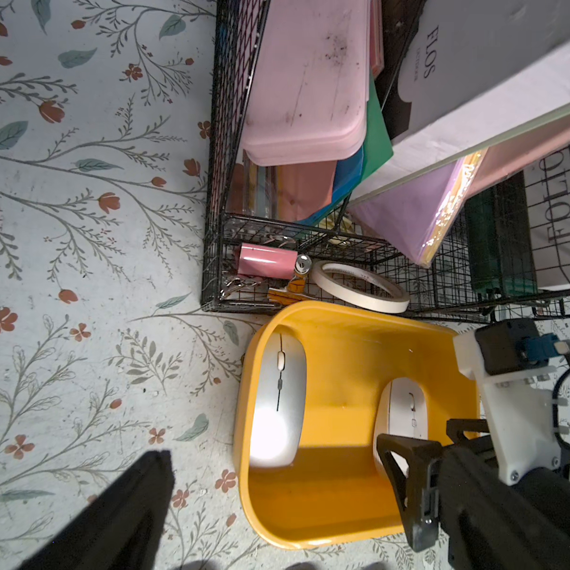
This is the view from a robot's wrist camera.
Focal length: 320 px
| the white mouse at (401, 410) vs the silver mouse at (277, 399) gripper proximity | the silver mouse |
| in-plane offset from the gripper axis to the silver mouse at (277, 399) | left 2.0 cm, down 11.1 cm |
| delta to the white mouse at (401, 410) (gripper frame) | right 10.2 cm, down 16.6 cm, forward 17.3 cm |
